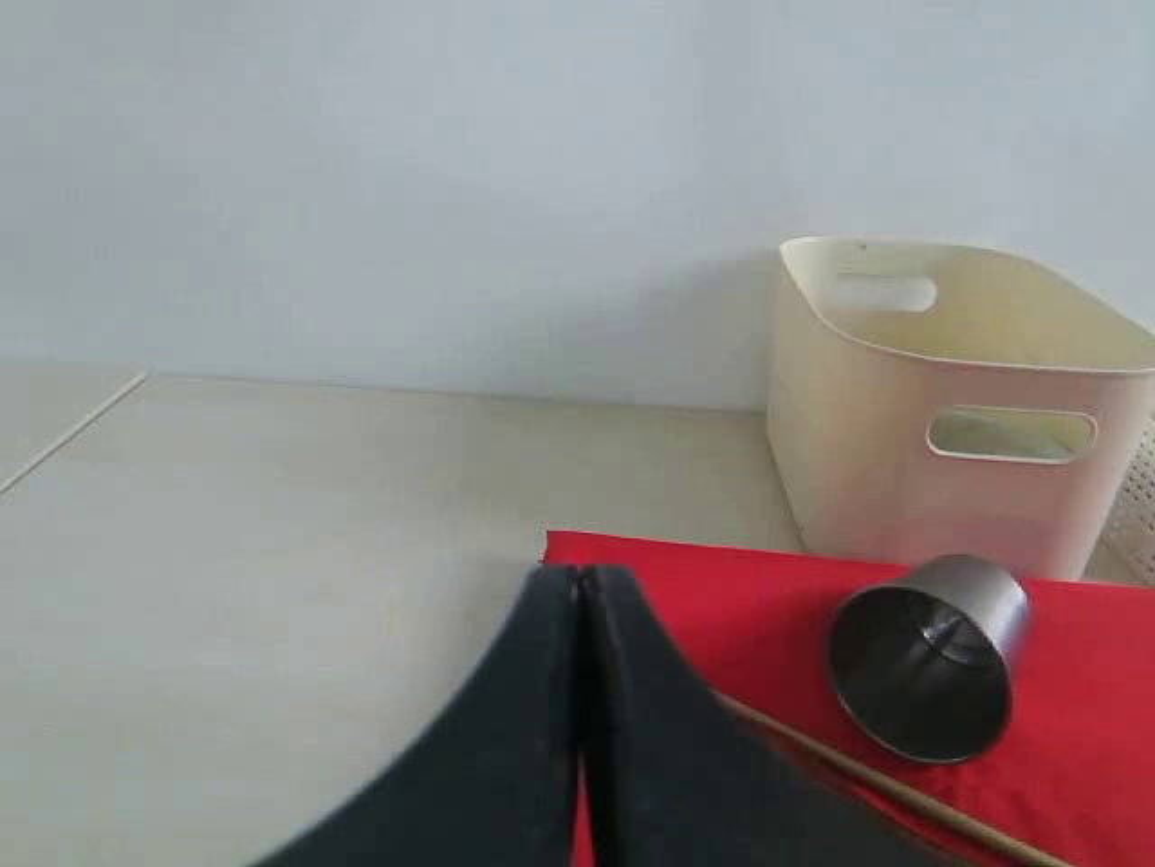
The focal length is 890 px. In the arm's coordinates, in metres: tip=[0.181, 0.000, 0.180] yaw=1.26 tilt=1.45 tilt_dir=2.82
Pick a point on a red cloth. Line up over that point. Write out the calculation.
Red cloth: at (1065, 784)
Spot straight below the gripper: below the picture
Error right in the picture ≈ 0.203 m
Error up in the picture ≈ 0.148 m
Picture right, in the arm's axes = (cos(yaw), sin(yaw)) = (cos(1.26), sin(1.26)) = (0.306, 0.952)
Picture up, in the arm's axes = (-sin(yaw), cos(yaw)) = (-0.952, 0.306)
Move = error right · picture right + error up · picture up = 0.203 · (0.306, 0.952) + 0.148 · (-0.952, 0.306) = (-0.079, 0.239) m
Goal = tip + move = (0.181, 0.000) + (-0.079, 0.239) = (0.102, 0.239) m
Length of the move = √((-0.079)² + 0.239²) = 0.252 m
Already lined up (within 0.02 m)? 0.252 ≥ 0.02, so no
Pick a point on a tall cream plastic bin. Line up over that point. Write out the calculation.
Tall cream plastic bin: at (960, 405)
Spot straight below the gripper: below the picture
Error right in the picture ≈ 0.190 m
Error up in the picture ≈ 0.284 m
Picture right, in the arm's axes = (cos(yaw), sin(yaw)) = (cos(1.26), sin(1.26)) = (0.306, 0.952)
Picture up, in the arm's axes = (-sin(yaw), cos(yaw)) = (-0.952, 0.306)
Move = error right · picture right + error up · picture up = 0.190 · (0.306, 0.952) + 0.284 · (-0.952, 0.306) = (-0.212, 0.268) m
Goal = tip + move = (0.181, 0.000) + (-0.212, 0.268) = (-0.031, 0.268) m
Length of the move = √((-0.212)² + 0.268²) = 0.342 m
Already lined up (within 0.02 m)? 0.342 ≥ 0.02, so no
